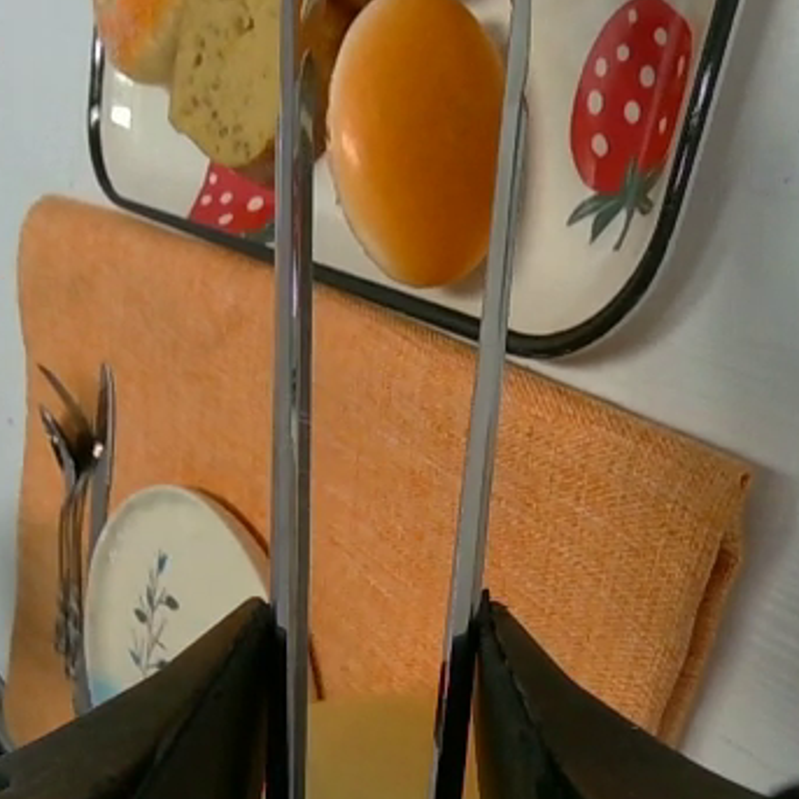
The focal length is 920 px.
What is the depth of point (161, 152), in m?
0.436
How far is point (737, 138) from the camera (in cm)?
22.9
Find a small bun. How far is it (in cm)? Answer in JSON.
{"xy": [418, 78], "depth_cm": 25.3}
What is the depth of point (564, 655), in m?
0.273
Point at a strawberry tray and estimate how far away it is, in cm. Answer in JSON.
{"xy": [634, 19], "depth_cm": 24.4}
